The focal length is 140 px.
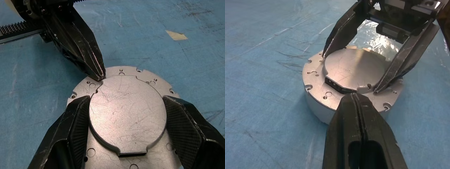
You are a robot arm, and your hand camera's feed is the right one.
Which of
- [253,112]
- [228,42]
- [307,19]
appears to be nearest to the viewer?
[253,112]

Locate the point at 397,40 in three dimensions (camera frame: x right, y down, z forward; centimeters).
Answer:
(6.6, -4.9, 15.2)

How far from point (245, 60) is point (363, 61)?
16.0 centimetres

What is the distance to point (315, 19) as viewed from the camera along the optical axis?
0.301 meters

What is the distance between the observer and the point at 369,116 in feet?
0.225

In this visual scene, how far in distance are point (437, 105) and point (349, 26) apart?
127 millimetres

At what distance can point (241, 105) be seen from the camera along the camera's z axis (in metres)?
0.135

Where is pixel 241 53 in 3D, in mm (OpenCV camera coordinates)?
(-139, -46, 196)

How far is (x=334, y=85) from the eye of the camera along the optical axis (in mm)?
115

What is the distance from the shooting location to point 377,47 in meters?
0.237

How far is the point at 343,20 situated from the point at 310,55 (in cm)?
8.3

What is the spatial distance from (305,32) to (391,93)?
207 mm

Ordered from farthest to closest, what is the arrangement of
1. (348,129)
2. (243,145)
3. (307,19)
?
(307,19) → (243,145) → (348,129)

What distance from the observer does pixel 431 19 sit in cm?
11.3

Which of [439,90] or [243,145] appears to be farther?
[439,90]

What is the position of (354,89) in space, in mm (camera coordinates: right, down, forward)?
(13, 3, 107)

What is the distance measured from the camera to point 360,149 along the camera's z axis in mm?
60

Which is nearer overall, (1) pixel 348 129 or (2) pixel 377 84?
(1) pixel 348 129

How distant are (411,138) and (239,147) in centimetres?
14.3

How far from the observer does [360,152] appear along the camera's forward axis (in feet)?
0.201

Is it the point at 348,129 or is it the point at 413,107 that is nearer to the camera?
the point at 348,129

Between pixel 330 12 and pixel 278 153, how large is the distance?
0.331 metres

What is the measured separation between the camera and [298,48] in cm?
21.5
